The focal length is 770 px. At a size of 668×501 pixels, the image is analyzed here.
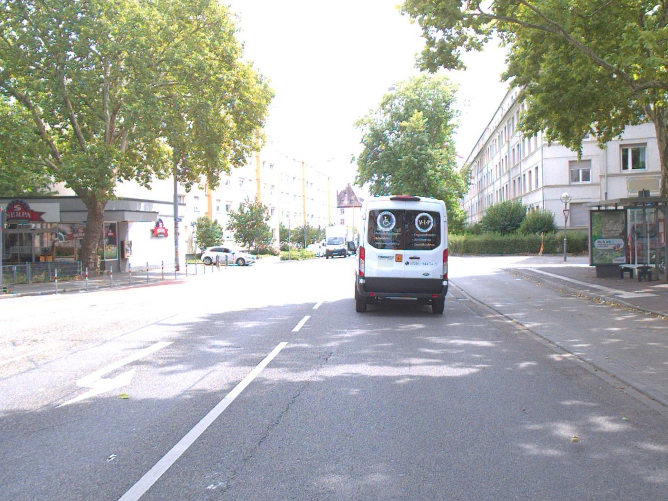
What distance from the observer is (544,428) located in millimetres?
6547

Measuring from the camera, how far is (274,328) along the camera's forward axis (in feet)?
45.8

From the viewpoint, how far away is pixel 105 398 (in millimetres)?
8038

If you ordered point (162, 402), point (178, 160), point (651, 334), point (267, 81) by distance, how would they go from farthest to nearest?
point (178, 160) > point (267, 81) > point (651, 334) > point (162, 402)

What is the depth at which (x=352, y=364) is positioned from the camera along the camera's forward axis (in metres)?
9.99

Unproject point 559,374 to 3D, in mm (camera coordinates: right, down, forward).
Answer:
(2754, 1441, 9203)

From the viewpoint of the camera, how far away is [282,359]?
10.4 metres

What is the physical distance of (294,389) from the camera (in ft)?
27.2

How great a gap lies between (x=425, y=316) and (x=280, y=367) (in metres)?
6.76

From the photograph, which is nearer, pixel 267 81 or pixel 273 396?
pixel 273 396

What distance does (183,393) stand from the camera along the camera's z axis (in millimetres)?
8244

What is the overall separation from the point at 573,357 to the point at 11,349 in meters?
8.60

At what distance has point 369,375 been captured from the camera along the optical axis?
910cm

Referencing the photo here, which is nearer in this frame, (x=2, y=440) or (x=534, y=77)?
(x=2, y=440)

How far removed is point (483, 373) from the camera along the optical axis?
932 cm

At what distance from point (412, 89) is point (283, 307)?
192 feet

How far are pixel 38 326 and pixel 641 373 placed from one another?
38.1 ft

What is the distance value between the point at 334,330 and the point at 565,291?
11138 millimetres

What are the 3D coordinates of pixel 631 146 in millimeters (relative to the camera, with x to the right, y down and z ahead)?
(18308, -6104, 46077)

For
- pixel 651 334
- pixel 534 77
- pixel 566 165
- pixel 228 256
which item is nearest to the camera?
pixel 651 334

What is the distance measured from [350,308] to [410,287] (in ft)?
8.05

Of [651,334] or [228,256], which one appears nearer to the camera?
[651,334]

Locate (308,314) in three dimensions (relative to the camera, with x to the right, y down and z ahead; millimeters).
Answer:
(-535, 1300, 16270)
